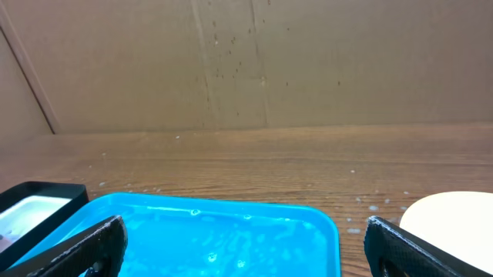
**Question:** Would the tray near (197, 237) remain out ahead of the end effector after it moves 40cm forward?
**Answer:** No

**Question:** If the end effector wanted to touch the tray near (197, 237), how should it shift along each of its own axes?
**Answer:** Measured from the fingertips in the tool frame, the tray near (197, 237) lies 2.5in to the left, 7.6in down and 7.1in forward.

